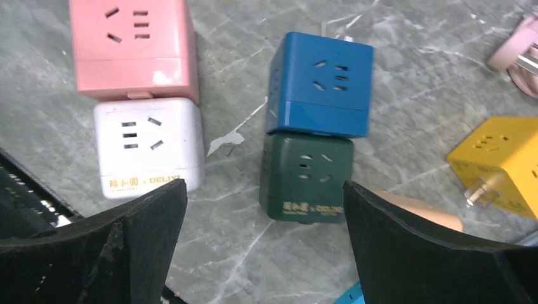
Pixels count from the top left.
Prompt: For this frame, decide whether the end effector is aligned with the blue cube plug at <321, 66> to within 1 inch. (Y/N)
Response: N

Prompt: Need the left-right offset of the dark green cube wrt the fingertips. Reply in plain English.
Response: Maybe 1.1 inches right.

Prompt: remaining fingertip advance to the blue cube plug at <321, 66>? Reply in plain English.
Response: I'd say 2.6 inches.

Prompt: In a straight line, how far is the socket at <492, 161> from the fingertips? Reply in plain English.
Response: About 7.5 inches from the socket at <492, 161>.

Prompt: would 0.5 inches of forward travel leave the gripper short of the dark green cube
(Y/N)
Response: Y

